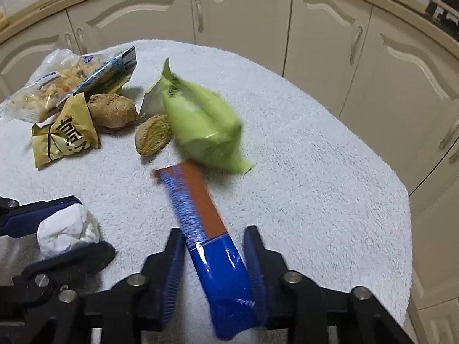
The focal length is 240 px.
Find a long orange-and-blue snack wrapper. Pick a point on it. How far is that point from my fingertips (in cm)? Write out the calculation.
Where the fingertips would meet: at (214, 238), depth: about 12.9 cm
Long orange-and-blue snack wrapper: at (220, 266), depth: about 10.6 cm
Forward = object depth - fingertip depth = 10.6 - 12.9 = -2.3 cm
Right of the fingertips: about 0.3 cm
Down from the fingertips: about 0.8 cm
Total distance = sqrt(forward^2 + right^2 + down^2) = sqrt((-2.3)^2 + 0.3^2 + 0.8^2) = 2.5 cm
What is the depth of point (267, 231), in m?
0.123
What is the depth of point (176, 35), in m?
0.740
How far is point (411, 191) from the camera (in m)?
0.529
